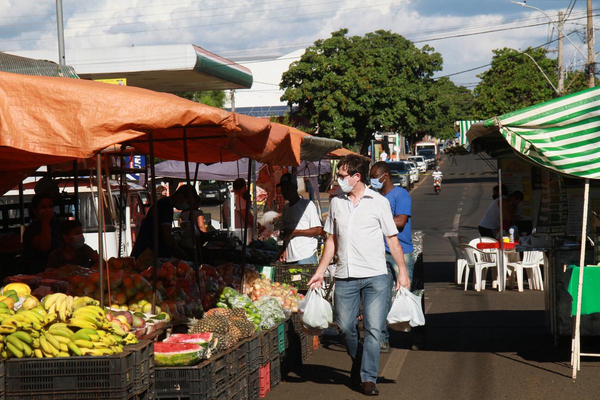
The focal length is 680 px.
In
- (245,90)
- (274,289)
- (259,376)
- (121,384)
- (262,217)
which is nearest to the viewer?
(121,384)

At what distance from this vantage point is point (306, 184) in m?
28.6

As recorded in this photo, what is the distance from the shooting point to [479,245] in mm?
12781

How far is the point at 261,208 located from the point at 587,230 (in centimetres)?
1265

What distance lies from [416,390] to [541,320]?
4.00 meters

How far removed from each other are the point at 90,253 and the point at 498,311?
6257 millimetres

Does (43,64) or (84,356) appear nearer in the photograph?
(84,356)

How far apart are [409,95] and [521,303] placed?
32.3 m

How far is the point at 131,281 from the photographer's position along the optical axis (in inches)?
241

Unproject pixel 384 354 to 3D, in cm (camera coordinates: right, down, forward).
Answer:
(99, 180, 794)

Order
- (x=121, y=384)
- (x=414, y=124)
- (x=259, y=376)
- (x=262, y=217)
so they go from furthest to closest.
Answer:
(x=414, y=124) > (x=262, y=217) > (x=259, y=376) > (x=121, y=384)

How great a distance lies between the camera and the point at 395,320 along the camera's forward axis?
610 centimetres

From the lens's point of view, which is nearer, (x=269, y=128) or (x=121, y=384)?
(x=121, y=384)

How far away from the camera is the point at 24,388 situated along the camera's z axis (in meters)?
4.30

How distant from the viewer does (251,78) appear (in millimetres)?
23141

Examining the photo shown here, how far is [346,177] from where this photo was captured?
243 inches

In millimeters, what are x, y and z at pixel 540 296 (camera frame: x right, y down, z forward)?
(4218, 1686, 11961)

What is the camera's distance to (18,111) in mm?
4594

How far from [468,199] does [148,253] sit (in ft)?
104

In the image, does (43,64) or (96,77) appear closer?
(43,64)

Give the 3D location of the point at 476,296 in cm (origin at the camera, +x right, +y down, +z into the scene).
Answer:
(313, 171, 1214)

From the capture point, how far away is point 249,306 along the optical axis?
6855 millimetres

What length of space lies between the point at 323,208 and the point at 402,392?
2731 cm
